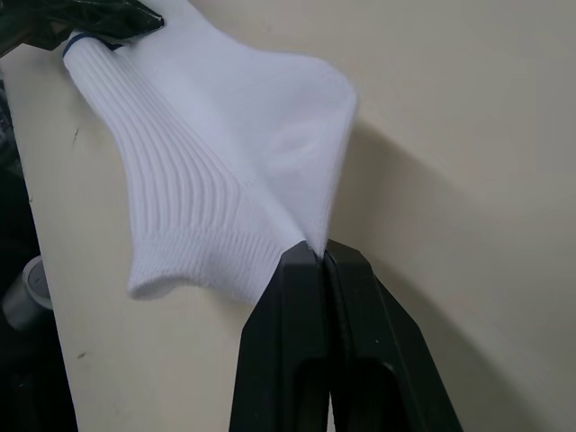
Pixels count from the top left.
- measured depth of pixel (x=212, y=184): 12.5 cm
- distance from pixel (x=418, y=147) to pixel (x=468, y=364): 6.9 cm
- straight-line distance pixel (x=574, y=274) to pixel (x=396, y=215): 4.9 cm
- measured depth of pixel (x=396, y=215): 11.4 cm
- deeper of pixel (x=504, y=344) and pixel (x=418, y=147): Pixel (x=418, y=147)
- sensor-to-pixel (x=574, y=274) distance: 9.4 cm
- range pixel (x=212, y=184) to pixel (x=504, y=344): 10.1 cm
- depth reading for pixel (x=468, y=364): 9.4 cm
